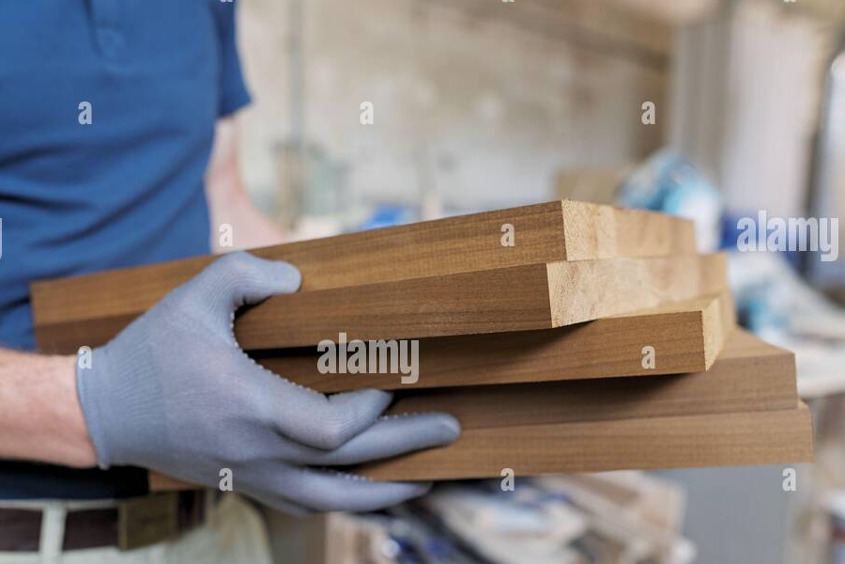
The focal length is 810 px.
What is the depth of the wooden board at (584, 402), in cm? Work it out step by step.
Endpoints: (398, 397), (795, 369)
Physical span: about 30.1 cm
Apparent span = sqrt((795 - 398)^2 + (397 - 369)^2) = 398 px
Distance from the camera = focal length * physical span / apparent span = 810 * 30.1 / 398 = 61.3 cm
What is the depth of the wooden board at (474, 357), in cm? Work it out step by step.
Endpoints: (274, 372), (733, 321)
Physical span: about 32.7 cm
Apparent span = sqrt((733 - 274)^2 + (372 - 321)^2) = 462 px
Distance from the camera = focal length * physical span / apparent span = 810 * 32.7 / 462 = 57.3 cm
